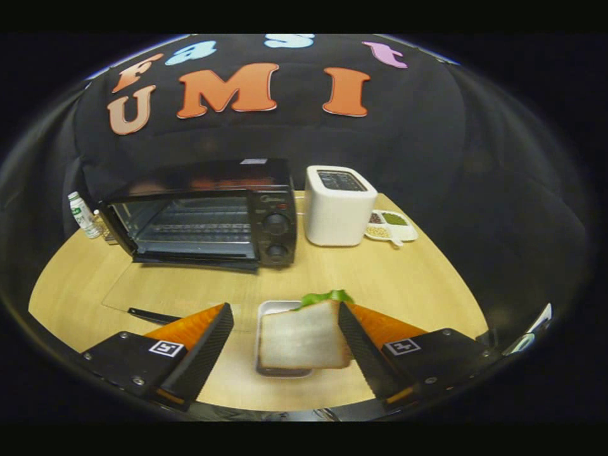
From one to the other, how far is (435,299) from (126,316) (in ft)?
1.950

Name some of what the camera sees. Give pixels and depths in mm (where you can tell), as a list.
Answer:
- pale wooden table [382,278]: 368 mm
- thin dark utensil [151,315]: 258 mm
- white boxy toaster [338,206]: 363 mm
- white-bread sandwich [303,335]
- small white bottle [82,215]
- white divided dish [392,227]: 492 mm

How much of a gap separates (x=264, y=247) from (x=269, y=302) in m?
0.104

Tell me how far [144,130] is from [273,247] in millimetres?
822

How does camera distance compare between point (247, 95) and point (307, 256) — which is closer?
point (307, 256)

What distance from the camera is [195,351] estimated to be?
0.235 feet

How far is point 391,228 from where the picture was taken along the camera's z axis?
0.486 meters

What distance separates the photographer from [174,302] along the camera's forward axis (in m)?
0.293

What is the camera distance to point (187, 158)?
0.687 m

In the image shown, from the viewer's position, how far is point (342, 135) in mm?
673

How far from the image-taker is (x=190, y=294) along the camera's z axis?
1.028 feet

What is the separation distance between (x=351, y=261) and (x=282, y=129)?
56.1 centimetres

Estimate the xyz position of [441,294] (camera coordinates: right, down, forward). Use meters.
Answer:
(0.281, 0.148, 0.328)

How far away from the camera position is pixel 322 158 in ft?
2.403

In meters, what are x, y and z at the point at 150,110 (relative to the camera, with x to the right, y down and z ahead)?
(-0.589, -0.554, 0.511)

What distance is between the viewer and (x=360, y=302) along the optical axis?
1.063ft

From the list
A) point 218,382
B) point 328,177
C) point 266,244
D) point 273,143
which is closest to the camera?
point 218,382
